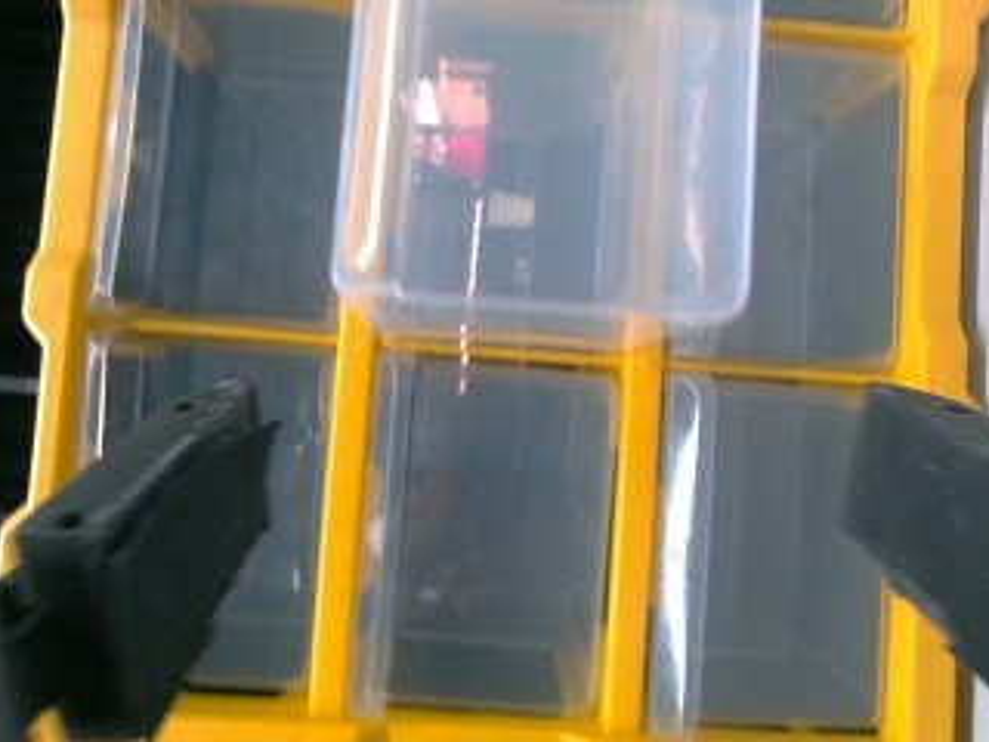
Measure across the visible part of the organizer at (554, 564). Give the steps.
Actual size ≈ 29.8 cm
Opposite edges: (44, 371), (962, 371)
Size in pixels = 962 - 44 = 918 px
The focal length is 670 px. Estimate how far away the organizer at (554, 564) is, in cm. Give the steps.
Distance = focal length * actual size / size in pixels = 670 * 29.8 / 918 = 21.7 cm
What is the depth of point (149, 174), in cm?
22.9
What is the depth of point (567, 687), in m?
0.220
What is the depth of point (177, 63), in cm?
23.5
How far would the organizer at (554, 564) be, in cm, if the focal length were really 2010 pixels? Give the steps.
Distance = focal length * actual size / size in pixels = 2010 * 29.8 / 918 = 65.2 cm
